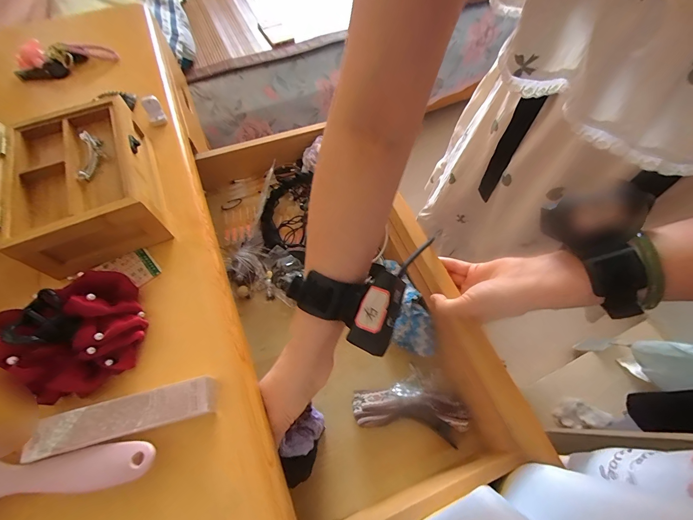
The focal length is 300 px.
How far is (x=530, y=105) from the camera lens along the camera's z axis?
385 millimetres

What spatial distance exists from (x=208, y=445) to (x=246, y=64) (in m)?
1.07

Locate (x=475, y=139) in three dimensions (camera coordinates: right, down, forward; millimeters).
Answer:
(216, -202, 510)

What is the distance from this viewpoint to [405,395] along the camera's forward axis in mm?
354

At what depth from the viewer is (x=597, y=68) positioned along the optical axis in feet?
0.70

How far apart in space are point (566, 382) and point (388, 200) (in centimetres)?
94.5

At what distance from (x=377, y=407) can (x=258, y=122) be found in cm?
95.8

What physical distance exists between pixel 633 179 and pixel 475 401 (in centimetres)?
30.1

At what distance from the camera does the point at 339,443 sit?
0.36m

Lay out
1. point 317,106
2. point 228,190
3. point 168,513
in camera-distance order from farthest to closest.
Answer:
point 317,106 → point 228,190 → point 168,513

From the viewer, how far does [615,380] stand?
33.45 inches

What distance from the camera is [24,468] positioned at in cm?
22.6

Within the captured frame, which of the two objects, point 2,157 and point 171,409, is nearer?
point 171,409

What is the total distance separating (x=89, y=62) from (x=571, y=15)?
26.42 inches

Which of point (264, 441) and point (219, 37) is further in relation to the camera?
point (219, 37)

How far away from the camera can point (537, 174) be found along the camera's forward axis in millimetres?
408

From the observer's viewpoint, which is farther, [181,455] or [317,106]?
[317,106]

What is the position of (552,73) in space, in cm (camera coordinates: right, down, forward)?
(17.1, -15.5, 25.3)

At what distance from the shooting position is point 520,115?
40.3 cm

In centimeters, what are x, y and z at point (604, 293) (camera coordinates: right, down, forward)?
(21.5, 2.8, 25.3)

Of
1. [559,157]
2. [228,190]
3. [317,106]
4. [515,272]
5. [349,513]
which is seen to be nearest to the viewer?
[515,272]

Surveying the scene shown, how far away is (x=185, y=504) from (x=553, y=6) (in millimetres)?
442

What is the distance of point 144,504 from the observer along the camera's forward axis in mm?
232
